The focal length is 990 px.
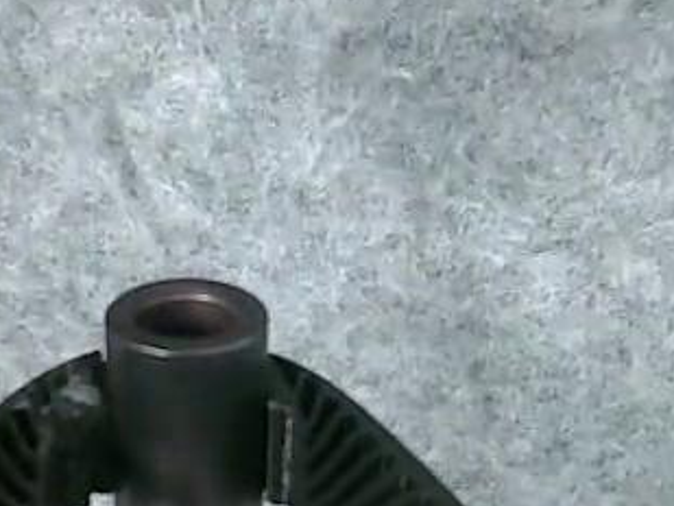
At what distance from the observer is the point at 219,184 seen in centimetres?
17.0

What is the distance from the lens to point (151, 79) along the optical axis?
16.3 centimetres

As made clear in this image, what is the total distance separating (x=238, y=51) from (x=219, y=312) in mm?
56

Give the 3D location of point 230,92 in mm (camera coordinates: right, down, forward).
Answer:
(-18, -27, 164)

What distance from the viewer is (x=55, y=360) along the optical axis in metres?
0.179

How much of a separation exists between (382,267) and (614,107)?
4.7cm

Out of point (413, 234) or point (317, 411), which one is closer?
point (317, 411)

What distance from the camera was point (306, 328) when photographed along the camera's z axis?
0.588 ft

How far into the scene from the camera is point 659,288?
181 mm

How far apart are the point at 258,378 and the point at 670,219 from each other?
3.52 inches

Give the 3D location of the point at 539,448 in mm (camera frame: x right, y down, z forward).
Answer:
(38, 37, 191)

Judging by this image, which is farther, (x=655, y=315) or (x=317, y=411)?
(x=655, y=315)

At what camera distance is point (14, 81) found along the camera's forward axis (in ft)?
0.532

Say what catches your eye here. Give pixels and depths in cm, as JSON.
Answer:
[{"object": "dark sleeve", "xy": [190, 343], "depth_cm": 11.5}]

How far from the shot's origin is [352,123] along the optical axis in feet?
0.549

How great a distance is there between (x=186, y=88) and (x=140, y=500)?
71 mm

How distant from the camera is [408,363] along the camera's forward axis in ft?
0.600
